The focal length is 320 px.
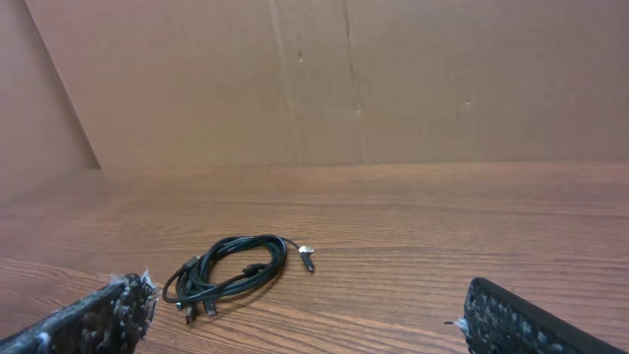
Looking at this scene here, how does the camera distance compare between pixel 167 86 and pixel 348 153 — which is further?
pixel 167 86

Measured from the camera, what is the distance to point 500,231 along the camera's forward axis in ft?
1.28

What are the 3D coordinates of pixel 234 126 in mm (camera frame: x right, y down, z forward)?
(-176, -112, 727)

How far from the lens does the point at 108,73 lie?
0.79m

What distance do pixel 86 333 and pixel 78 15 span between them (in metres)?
0.94

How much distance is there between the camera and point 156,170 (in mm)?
862

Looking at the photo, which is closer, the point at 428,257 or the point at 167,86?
the point at 428,257

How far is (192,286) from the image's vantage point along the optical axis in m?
0.38

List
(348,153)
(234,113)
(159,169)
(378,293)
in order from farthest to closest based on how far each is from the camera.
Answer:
(159,169)
(234,113)
(348,153)
(378,293)

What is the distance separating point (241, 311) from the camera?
0.35 m

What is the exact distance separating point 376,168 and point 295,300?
1.135 ft

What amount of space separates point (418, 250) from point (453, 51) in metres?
0.33

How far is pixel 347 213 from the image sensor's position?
49.2 centimetres

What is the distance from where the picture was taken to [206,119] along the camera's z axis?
74.6cm

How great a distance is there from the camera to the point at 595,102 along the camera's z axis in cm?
47.9

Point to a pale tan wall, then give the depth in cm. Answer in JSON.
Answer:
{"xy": [198, 79], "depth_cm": 70.7}

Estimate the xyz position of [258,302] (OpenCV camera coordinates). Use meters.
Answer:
(-0.059, 0.142, 0.356)

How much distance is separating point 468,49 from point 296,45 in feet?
0.98
